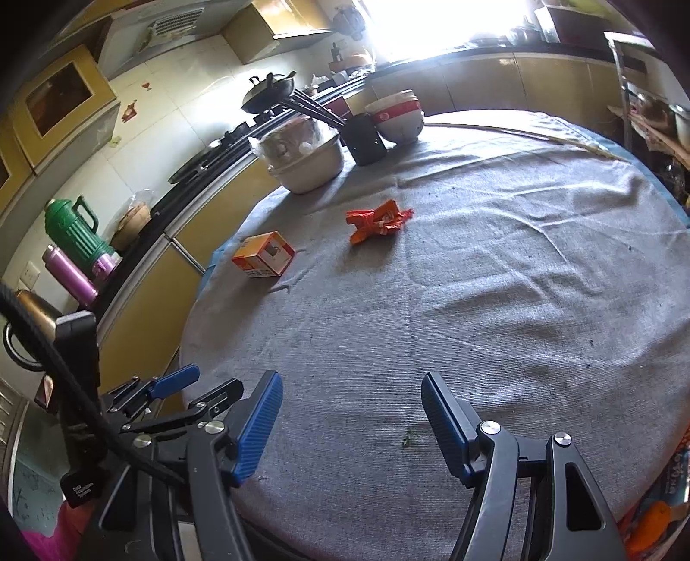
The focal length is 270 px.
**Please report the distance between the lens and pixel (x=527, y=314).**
Somewhere near 17.2 cm.

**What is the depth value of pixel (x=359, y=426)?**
The camera is 18.4 cm from pixel (x=359, y=426).

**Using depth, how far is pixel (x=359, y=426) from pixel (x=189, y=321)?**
That's roughly 37.9 cm.

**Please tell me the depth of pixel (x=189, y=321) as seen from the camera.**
Roughly 41.6 cm.

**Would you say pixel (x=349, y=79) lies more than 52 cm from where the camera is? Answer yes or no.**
yes

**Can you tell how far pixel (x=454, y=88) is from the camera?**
Approximately 97.2 cm.

